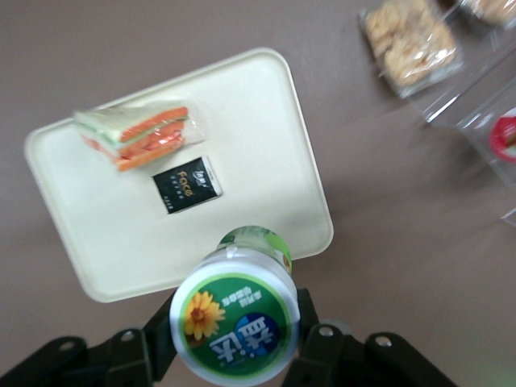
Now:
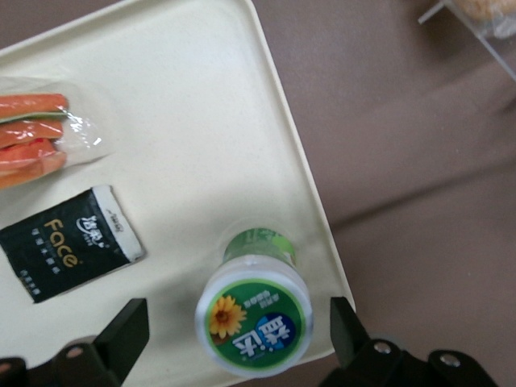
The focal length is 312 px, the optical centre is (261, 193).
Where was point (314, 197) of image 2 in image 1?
[315, 168]
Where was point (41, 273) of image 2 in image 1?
[174, 198]
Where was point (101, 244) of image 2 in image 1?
[204, 185]
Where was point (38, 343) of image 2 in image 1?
[162, 239]
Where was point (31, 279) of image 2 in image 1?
[169, 201]
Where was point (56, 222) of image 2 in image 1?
[183, 173]
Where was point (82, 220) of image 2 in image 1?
[196, 172]
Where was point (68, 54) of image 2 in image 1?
[190, 86]
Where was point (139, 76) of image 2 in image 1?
[226, 99]
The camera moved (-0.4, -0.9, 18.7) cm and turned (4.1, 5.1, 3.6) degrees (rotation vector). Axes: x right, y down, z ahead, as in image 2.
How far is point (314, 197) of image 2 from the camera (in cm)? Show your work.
In image 1: (315, 168)
Lens distortion: small
With the camera's turn undone = (315, 168) rotated by (-4.1, -5.1, -3.6) degrees = (286, 188)
Disparity in x = 286 − 314 = -28 px
Pixels from centre = 286 − 261 = 25 px
Depth = (focal length × move right − pixels from centre × move ahead) / disparity = (312 × (-0.4) − 25 × 18.7) / (-28) = (-124.8 − 467.5) / (-28) = -592.3 / (-28) = 21.2 cm
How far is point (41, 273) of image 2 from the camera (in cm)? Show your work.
In image 1: (174, 198)
Lens distortion: small
With the camera's turn undone = (174, 198) rotated by (-4.1, -5.1, -3.6) degrees = (144, 227)
Disparity in x = 144 − 41 = 103 px
Pixels from centre = 144 − 261 = -117 px
Depth = (focal length × move right − pixels from centre × move ahead) / disparity = (312 × (-0.4) − (-117) × 18.7) / 103 = (-124.8 − (-2187.9)) / 103 = 2063.1 / 103 = 20.0 cm
